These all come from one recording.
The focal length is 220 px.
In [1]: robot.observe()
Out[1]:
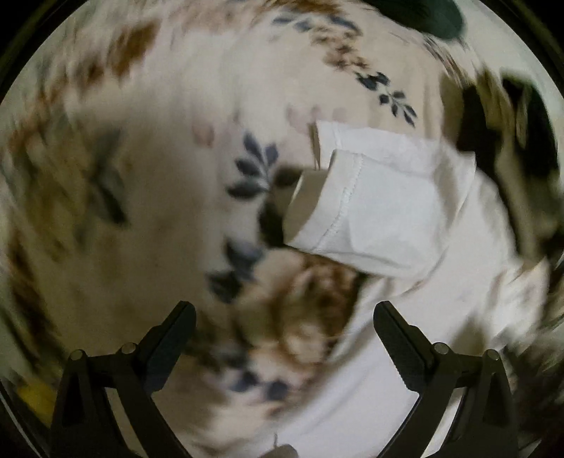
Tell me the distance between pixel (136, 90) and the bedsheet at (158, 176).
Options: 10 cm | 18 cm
10 cm
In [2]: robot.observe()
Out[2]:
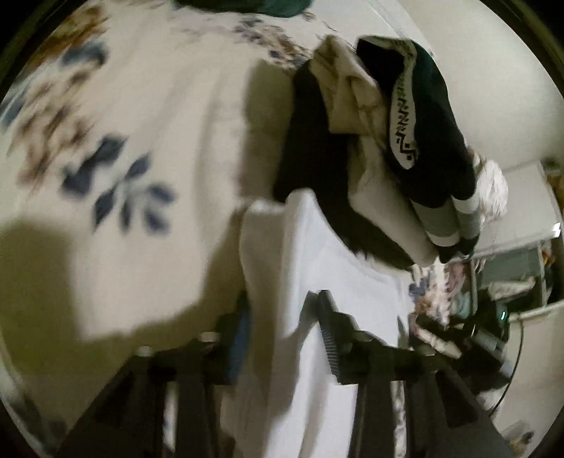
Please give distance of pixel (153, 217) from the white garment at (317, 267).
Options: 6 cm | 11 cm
11 cm
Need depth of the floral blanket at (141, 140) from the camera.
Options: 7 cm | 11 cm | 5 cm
11 cm
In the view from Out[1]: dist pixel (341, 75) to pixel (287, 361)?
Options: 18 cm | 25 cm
25 cm
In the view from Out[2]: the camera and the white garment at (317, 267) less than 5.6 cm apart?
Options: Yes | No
No
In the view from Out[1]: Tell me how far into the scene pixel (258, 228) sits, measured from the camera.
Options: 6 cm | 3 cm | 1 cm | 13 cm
13 cm
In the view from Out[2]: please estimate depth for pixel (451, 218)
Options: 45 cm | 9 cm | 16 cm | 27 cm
16 cm
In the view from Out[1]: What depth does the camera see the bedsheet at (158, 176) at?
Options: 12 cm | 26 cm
12 cm
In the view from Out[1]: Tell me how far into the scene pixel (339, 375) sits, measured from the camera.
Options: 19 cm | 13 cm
13 cm
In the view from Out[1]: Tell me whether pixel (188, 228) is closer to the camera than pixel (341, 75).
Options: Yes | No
Yes
